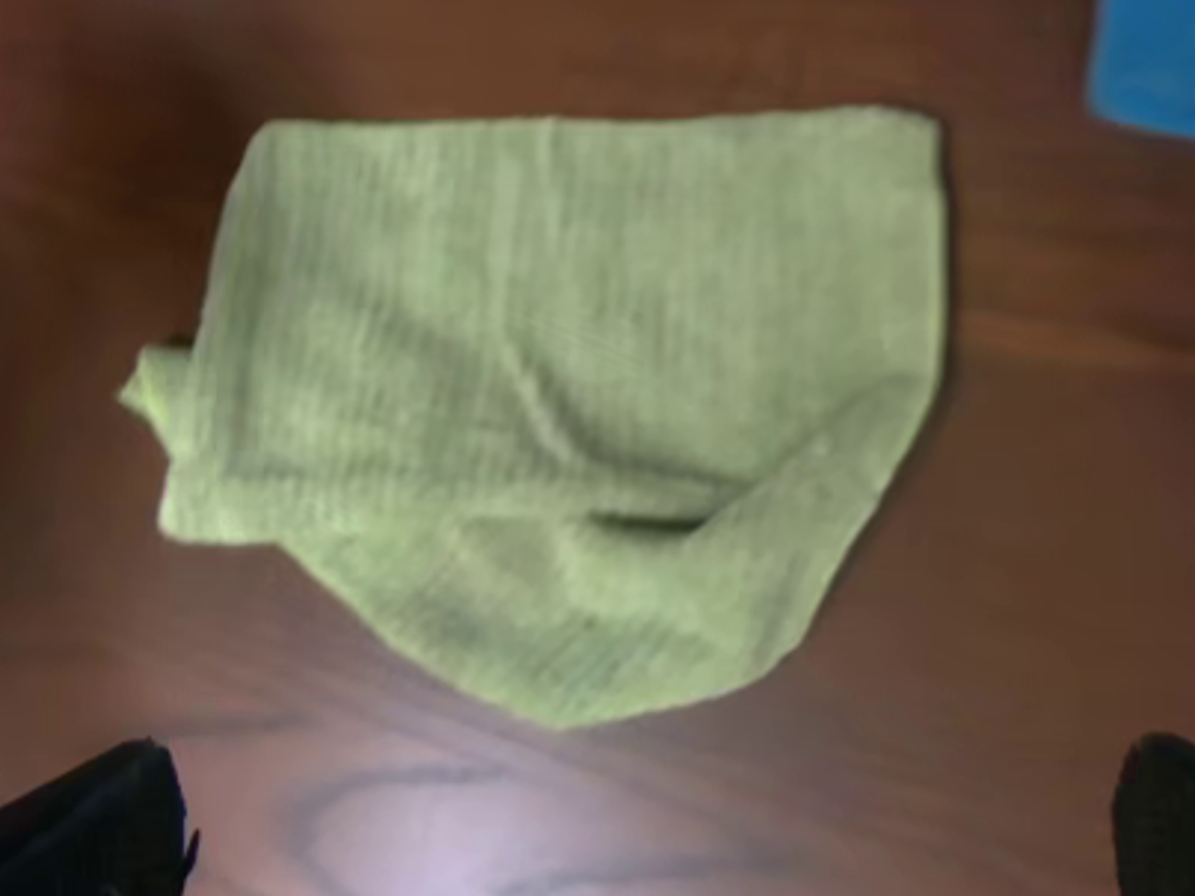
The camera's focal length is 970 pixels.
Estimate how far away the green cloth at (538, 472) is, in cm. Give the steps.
Actual span ≈ 23.0 cm
Opposite edges: (531, 123), (544, 722)
Span in the image = √((544 − 531)² + (722 − 123)²) = 599 px
Distance from the camera = focal length × actual span ÷ span in the image = 970 × 23.0 ÷ 599 = 37.2 cm
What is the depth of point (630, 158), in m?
0.371
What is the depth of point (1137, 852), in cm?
9.2
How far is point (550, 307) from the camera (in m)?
0.373
